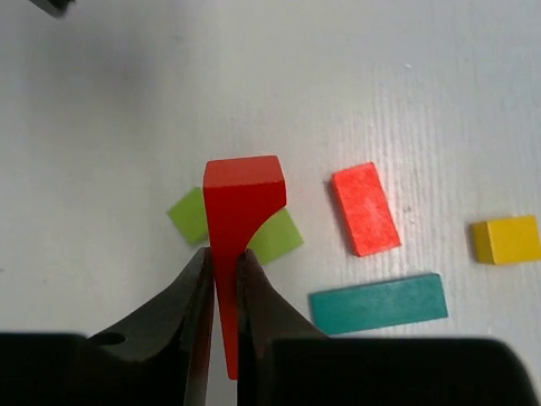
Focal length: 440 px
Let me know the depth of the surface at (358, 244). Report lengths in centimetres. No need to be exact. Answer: 25 centimetres
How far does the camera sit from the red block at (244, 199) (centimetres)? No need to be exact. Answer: 13 centimetres
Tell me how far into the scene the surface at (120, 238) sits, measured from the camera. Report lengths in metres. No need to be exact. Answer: 0.28 metres
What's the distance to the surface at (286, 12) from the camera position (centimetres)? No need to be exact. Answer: 29 centimetres
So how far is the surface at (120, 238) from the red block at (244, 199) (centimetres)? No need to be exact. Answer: 18 centimetres
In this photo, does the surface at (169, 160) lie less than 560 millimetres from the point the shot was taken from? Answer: yes
